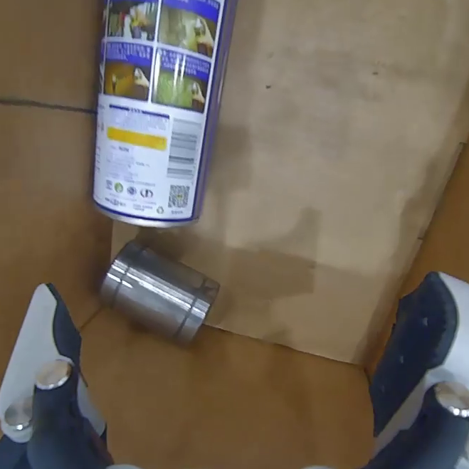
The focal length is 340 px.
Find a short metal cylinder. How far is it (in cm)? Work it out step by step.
Location: (159, 302)
Edges: (110, 267), (206, 317)
Span in the image = sqrt((206 - 110)**2 + (317 - 267)**2) = 108 px
True span ~ 6.9 cm
Distance = focal length * true span / span in the image = 340 * 6.9 / 108 = 21.7 cm
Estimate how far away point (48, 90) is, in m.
0.14
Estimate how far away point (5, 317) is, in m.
0.15
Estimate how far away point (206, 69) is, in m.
0.16
